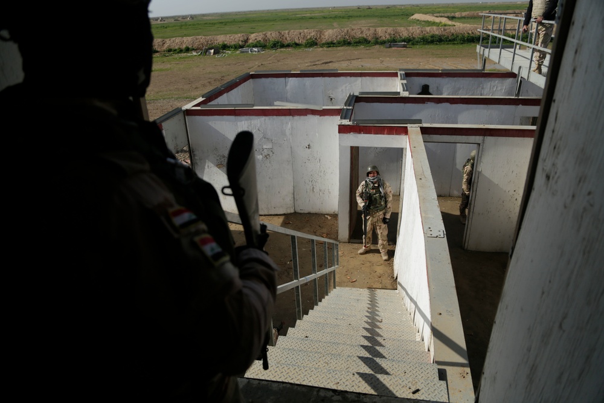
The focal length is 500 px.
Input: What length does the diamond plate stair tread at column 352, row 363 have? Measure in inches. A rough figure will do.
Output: Looks like 35 inches.
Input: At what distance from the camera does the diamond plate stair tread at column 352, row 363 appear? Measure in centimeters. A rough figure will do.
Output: About 264 centimeters from the camera.
